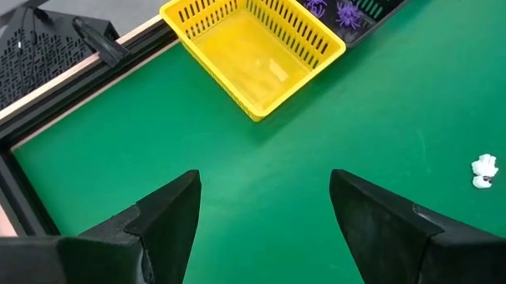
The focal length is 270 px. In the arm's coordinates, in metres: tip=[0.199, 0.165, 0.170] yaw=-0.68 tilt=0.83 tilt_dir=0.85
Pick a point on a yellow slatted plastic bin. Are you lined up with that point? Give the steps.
Yellow slatted plastic bin: pixel (255, 45)
Where the gripper would land, going straight down: (246, 236)
Gap right in the picture ≈ 0.011 m
Gap up in the picture ≈ 0.201 m
Picture right, in the arm's axes = (cos(yaw), sin(yaw)) = (cos(-0.68), sin(-0.68)) = (0.778, -0.629)
Picture up, in the arm's axes = (-sin(yaw), cos(yaw)) = (0.629, 0.778)
Move = gap right × picture right + gap up × picture up = 0.011 × (0.778, -0.629) + 0.201 × (0.629, 0.778) = (0.135, 0.149) m
Target = tip + move = (0.199, 0.165) + (0.135, 0.149) = (0.334, 0.314) m
Distance to move = √(0.135² + 0.149²) = 0.201 m
Lined up (within 0.02 m)? 0.201 ≥ 0.02, so no
